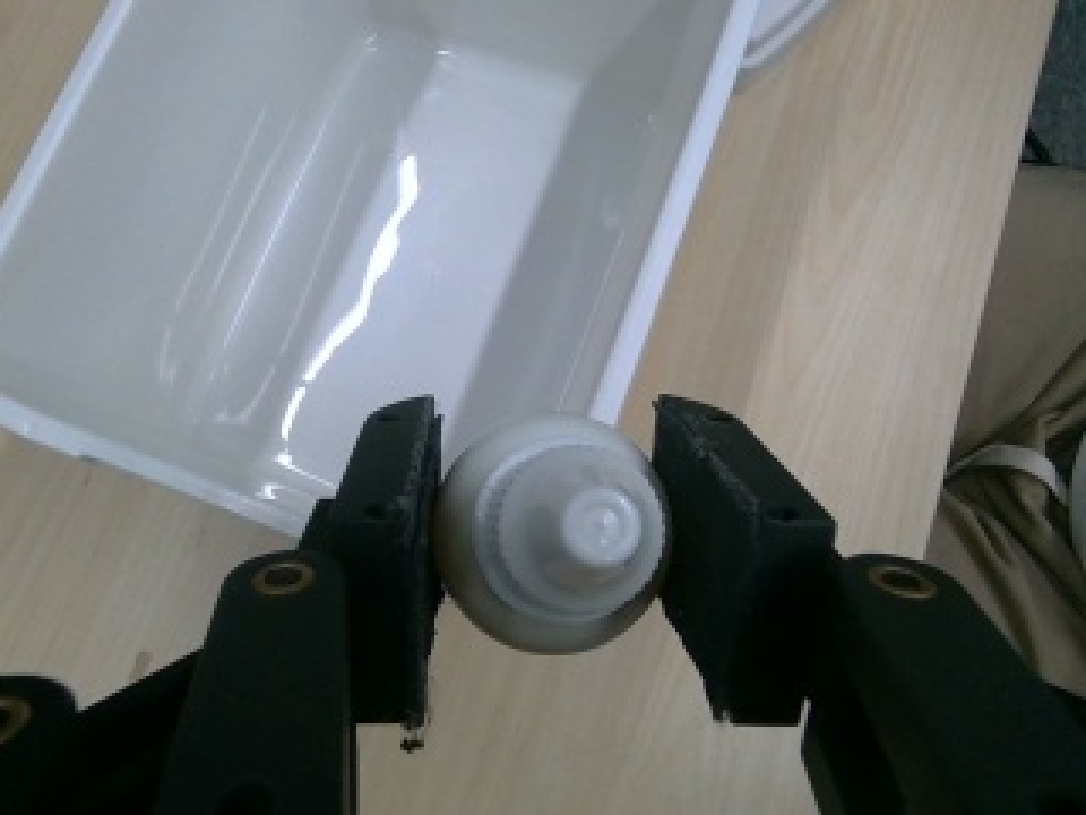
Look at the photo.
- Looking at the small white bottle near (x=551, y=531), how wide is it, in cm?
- 2.8cm
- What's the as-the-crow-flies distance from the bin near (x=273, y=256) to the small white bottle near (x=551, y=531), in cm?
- 29.0cm
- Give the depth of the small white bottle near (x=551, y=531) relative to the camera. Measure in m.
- 0.081m
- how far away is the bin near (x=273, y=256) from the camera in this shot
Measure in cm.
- 33.8cm
